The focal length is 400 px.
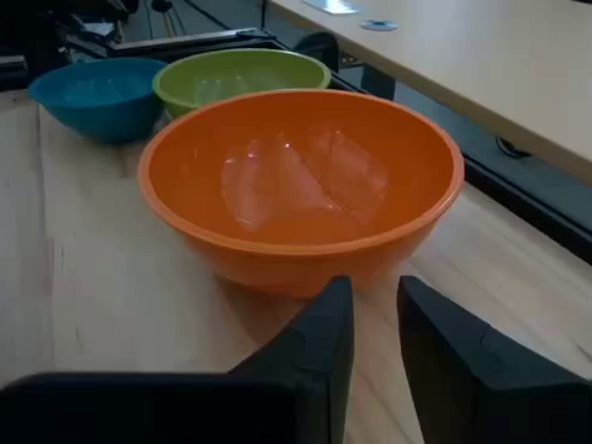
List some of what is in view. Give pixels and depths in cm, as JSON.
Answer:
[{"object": "orange bowl", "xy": [301, 185], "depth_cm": 37.2}]

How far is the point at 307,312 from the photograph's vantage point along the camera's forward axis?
0.082 meters

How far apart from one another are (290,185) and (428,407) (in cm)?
29.9

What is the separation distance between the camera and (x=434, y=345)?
0.249 feet

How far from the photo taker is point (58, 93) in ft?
1.703

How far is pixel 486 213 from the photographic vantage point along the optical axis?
0.364 metres

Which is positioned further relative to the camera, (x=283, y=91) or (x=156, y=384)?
(x=283, y=91)

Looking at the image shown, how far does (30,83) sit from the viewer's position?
639 mm

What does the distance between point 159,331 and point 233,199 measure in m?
0.121

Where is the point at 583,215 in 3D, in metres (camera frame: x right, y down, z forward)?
(0.278, -0.006, 0.361)

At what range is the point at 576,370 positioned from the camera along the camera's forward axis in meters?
0.240

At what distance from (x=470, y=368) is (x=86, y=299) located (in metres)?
0.312

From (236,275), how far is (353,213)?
0.150m

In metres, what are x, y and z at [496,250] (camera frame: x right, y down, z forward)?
(0.170, 0.025, 0.326)

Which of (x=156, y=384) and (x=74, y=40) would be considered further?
(x=74, y=40)

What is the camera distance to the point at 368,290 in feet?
0.986

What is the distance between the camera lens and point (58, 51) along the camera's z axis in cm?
63.8

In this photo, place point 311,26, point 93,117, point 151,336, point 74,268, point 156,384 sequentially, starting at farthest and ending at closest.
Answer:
1. point 311,26
2. point 93,117
3. point 74,268
4. point 151,336
5. point 156,384
